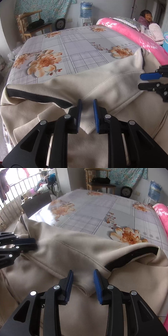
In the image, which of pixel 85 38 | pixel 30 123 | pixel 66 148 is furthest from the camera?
pixel 85 38

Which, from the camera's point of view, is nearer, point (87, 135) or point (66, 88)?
point (87, 135)

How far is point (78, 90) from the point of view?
5.21 inches

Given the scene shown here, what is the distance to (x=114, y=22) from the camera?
0.461m

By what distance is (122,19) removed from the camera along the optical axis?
0.478 m

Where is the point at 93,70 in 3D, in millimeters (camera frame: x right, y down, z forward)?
(19, -27, 155)

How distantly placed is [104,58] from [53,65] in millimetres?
151

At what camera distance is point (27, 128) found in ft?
0.298

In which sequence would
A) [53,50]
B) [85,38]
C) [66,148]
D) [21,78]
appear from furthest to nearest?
[85,38] → [53,50] → [21,78] → [66,148]

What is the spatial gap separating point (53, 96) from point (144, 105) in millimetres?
176

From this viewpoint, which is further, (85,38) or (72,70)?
(85,38)

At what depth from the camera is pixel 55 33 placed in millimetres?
379

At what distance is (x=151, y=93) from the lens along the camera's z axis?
0.470ft

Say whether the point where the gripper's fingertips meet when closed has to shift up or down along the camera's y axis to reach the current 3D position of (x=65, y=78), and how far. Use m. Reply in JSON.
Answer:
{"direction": "up", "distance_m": 0.041}

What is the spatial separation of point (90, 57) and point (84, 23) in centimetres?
164.8

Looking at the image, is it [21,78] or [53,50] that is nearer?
[21,78]

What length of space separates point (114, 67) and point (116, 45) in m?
0.193

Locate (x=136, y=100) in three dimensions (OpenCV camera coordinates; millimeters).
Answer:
(108, 35, 137)

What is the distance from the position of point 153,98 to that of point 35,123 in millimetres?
249

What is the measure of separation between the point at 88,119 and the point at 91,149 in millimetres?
49

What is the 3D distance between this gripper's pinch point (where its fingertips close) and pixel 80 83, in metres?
0.037

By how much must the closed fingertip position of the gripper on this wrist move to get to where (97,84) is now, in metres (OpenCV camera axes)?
(0.017, -0.031, 0.003)

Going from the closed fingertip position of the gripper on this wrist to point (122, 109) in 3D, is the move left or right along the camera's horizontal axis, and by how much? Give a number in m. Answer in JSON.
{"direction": "right", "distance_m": 0.062}

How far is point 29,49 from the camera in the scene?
10.82 inches

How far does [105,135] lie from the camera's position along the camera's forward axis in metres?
0.101

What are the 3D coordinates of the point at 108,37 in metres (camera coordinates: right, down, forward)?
(0.122, -0.235, 0.336)

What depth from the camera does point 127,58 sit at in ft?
0.591
